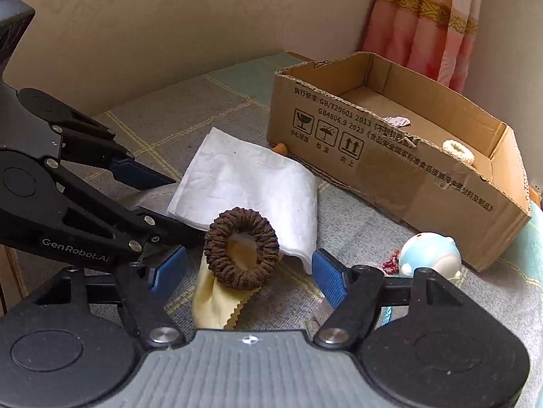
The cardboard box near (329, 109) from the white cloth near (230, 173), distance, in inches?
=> The distance of the cardboard box near (329, 109) from the white cloth near (230, 173) is about 3.8 in.
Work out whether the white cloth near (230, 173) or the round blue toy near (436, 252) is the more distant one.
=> In this photo, of the white cloth near (230, 173) and the round blue toy near (436, 252), the more distant one is the white cloth.
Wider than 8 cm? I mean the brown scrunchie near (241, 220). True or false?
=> false
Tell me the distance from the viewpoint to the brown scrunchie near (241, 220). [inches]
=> Relative to the camera, the brown scrunchie near (241, 220) sits at a depth of 5.5 in.
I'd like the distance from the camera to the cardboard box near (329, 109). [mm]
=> The range from the camera to the cardboard box near (329, 109) is 221 mm.
